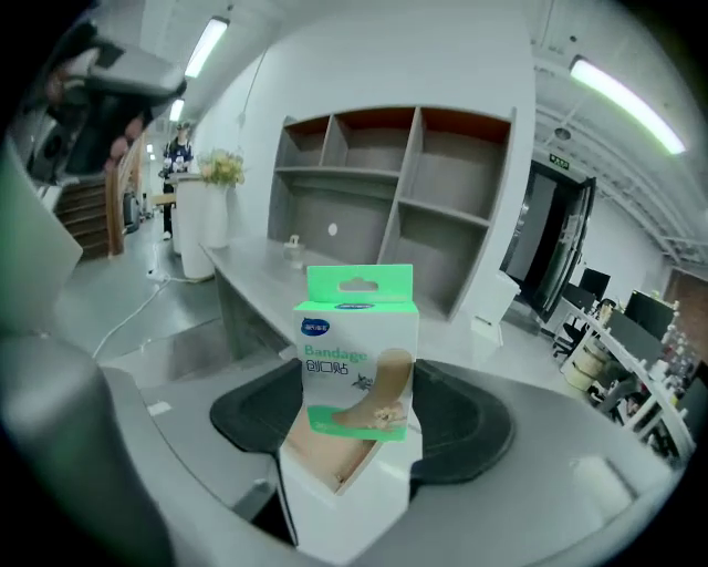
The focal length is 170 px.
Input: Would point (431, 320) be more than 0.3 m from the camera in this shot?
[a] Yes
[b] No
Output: [a] Yes
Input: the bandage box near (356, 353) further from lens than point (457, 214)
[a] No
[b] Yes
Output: [a] No
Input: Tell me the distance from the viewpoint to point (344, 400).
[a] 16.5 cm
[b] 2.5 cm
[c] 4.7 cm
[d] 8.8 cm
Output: [d] 8.8 cm
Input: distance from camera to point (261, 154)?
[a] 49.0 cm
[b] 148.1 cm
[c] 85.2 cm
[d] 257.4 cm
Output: [c] 85.2 cm
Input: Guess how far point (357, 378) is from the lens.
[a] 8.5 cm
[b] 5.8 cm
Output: [a] 8.5 cm
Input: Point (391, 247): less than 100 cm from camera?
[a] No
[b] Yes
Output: [b] Yes
